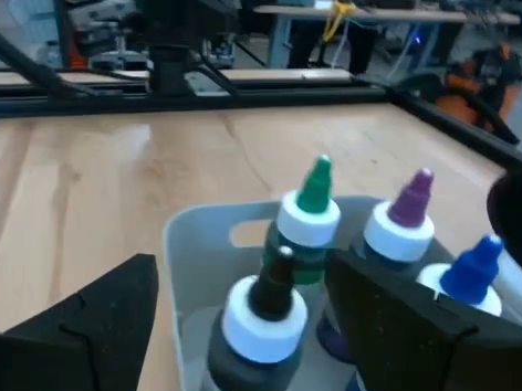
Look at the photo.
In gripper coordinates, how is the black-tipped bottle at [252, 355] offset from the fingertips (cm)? Right 0.4cm, down 3.4cm and back 0.3cm
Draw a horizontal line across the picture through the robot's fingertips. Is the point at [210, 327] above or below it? Below
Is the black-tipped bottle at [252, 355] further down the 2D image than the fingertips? Yes
